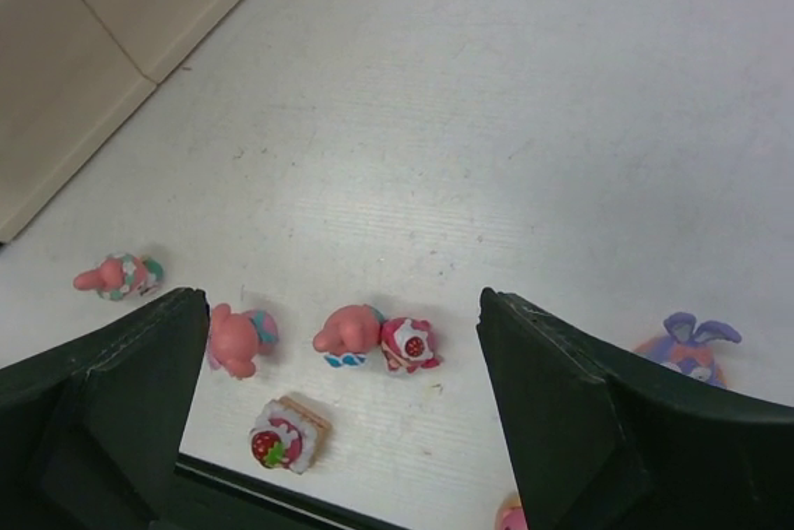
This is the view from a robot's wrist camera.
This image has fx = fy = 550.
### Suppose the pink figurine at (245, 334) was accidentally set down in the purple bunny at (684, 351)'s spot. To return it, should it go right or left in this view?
left

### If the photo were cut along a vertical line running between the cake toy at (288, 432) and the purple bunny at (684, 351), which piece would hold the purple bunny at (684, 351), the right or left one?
right

